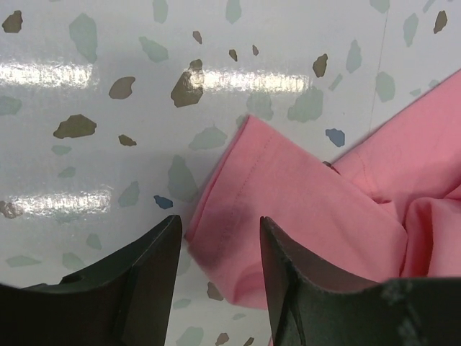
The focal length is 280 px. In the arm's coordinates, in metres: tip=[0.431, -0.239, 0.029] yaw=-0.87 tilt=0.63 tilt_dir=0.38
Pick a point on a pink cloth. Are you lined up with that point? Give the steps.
Pink cloth: at (382, 219)
Spot straight below the gripper: (214, 211)
Error right in the picture ≈ 0.118 m
Error up in the picture ≈ -0.016 m
Picture right, in the arm's axes = (cos(yaw), sin(yaw)) = (cos(-0.87), sin(-0.87)) = (0.645, -0.764)
Picture up, in the arm's axes = (-sin(yaw), cos(yaw)) = (0.764, 0.645)
Move = error right × picture right + error up × picture up = 0.118 × (0.645, -0.764) + (-0.016) × (0.764, 0.645) = (0.064, -0.100) m
Goal = tip + move = (0.431, -0.239) + (0.064, -0.100) = (0.495, -0.339) m
Distance to move = √(0.064² + (-0.100)²) = 0.119 m
Lined up (within 0.02 m)? 0.119 ≥ 0.02, so no
